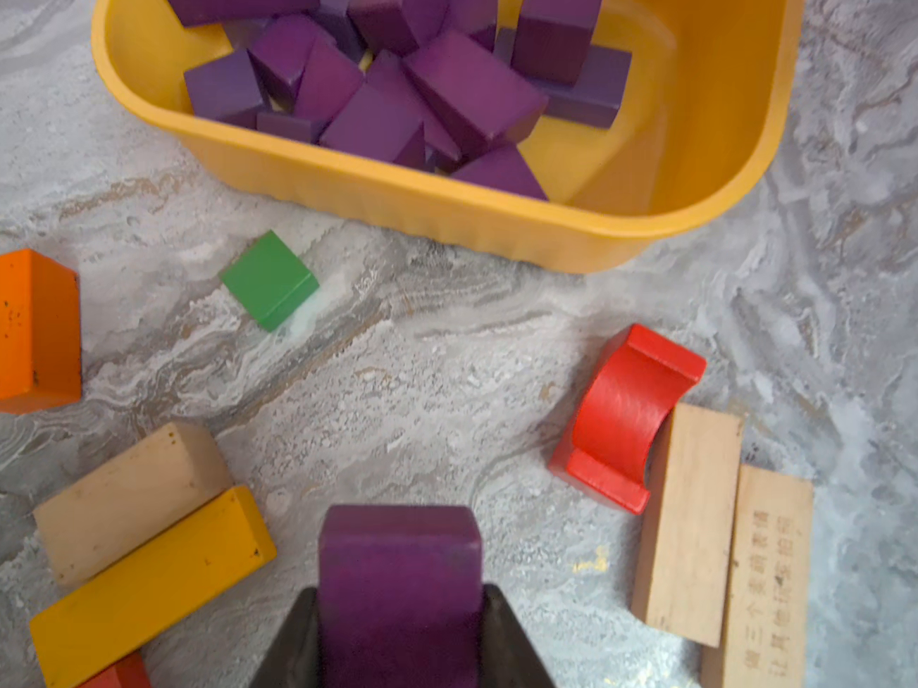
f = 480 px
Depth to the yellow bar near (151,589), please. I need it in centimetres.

17.9 centimetres.

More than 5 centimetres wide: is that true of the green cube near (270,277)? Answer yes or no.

no

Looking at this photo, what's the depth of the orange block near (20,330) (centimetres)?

Estimated at 19.2 centimetres.

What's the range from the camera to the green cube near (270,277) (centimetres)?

20.4 centimetres.

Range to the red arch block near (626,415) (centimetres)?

Maybe 17.6 centimetres.

